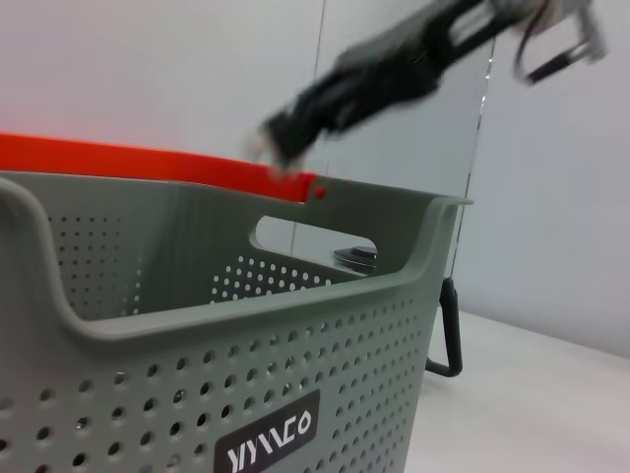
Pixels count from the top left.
### What is the depth value of the point at (37,217)?
approximately 5.0 inches

### I'd like to know which is nearer the camera: the point at (505,384) or the point at (236,230).
the point at (236,230)

### Along the viewing direction, how far away is the point at (97,283)?
approximately 17.3 inches

### The point at (247,94) vs the point at (79,71): is the first one nearer the camera? (Y/N)
N

### Check whether the distance from the camera to the point at (82,217) is below 40 inches. (Y/N)
Y

### What's the straight distance from the point at (236,230) over to the point at (505,384)?
approximately 13.4 inches

### The point at (79,71) is how far from the point at (37,217)?
approximately 13.0 inches

